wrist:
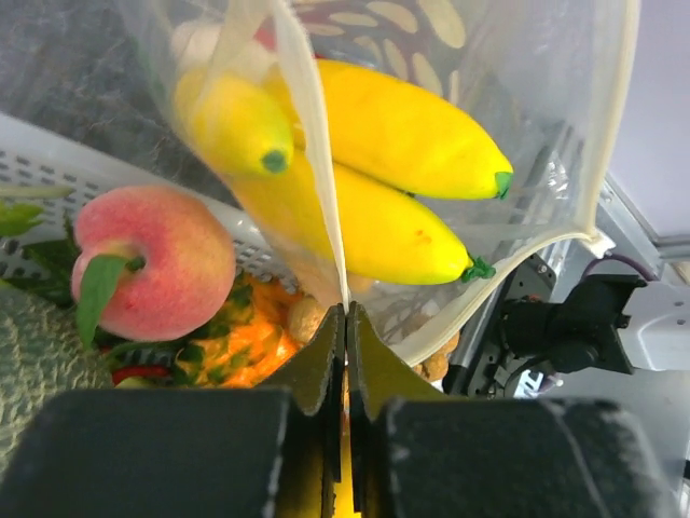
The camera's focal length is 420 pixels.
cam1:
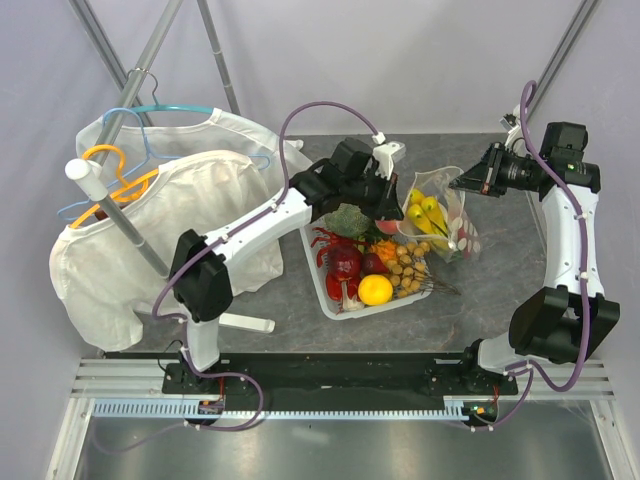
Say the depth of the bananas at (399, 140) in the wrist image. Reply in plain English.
15cm.
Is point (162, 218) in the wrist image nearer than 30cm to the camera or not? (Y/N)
Y.
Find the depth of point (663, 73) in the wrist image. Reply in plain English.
48cm, roughly.
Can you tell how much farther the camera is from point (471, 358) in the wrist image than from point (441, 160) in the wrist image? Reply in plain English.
Roughly 32cm.
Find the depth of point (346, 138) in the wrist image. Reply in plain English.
That's 15cm.
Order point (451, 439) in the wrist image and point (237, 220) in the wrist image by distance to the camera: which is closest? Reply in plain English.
Point (451, 439) in the wrist image, I think.
